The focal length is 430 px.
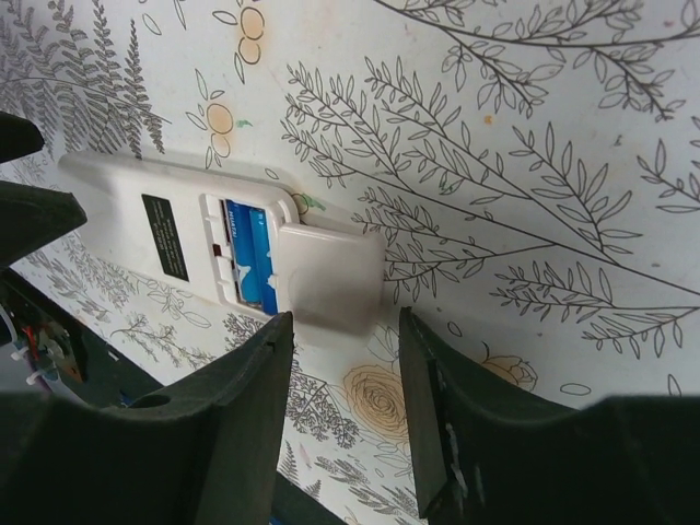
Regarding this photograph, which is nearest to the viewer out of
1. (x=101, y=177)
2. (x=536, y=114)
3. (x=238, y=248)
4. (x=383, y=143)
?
(x=536, y=114)

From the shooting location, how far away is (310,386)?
199mm

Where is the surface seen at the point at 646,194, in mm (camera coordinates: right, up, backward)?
(68, 17, -98)

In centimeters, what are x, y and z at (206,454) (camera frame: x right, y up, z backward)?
(-2.0, -2.6, -6.0)

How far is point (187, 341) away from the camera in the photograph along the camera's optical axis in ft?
0.797

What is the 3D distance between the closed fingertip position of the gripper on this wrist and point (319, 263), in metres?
0.023

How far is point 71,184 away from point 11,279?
0.748 ft

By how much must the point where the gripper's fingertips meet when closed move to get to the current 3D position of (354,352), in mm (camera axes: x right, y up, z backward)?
(3, -15, -24)

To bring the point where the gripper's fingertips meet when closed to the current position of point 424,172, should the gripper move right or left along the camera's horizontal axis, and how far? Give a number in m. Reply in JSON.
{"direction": "right", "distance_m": 0.023}

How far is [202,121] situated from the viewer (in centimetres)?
16.1

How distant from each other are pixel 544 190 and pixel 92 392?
41.4 centimetres

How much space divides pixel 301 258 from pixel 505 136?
7.3 cm

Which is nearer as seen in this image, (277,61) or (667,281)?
(667,281)

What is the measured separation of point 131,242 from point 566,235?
0.173 meters

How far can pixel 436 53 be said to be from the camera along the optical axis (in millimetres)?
108

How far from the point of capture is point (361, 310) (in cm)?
14.8

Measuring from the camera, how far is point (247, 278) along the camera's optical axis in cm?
16.5

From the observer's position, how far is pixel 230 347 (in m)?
0.221

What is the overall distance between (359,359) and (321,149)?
84 millimetres

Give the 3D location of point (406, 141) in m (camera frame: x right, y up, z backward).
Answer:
(0.016, 0.036, -0.122)

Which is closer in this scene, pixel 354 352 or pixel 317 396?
pixel 354 352

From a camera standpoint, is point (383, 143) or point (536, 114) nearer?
point (536, 114)

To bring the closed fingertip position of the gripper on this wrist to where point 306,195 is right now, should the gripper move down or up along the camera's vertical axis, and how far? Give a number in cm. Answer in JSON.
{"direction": "up", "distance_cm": 4.4}

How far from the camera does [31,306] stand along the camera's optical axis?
349 mm

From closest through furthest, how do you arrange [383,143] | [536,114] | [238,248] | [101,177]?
[536,114], [383,143], [238,248], [101,177]

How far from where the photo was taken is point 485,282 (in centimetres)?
12.9

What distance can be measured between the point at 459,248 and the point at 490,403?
0.062 m
